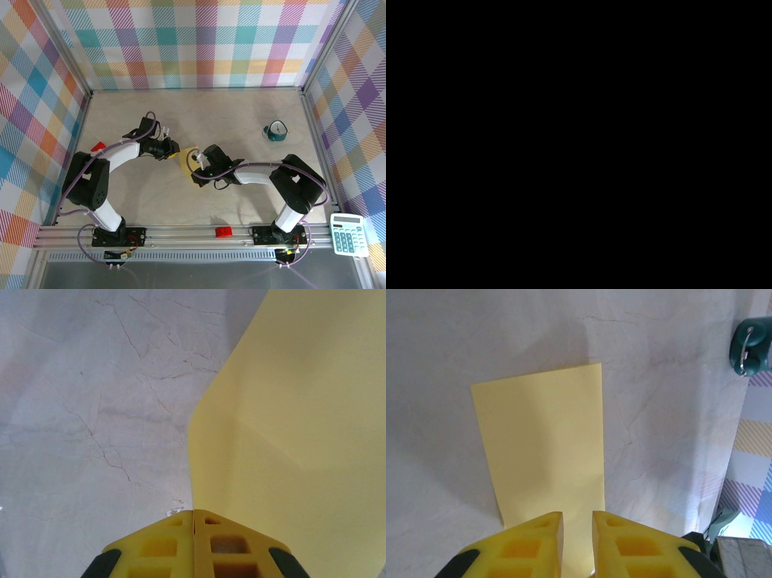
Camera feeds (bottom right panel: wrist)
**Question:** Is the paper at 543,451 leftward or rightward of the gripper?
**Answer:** left

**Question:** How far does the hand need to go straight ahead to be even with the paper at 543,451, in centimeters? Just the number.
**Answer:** 7.3

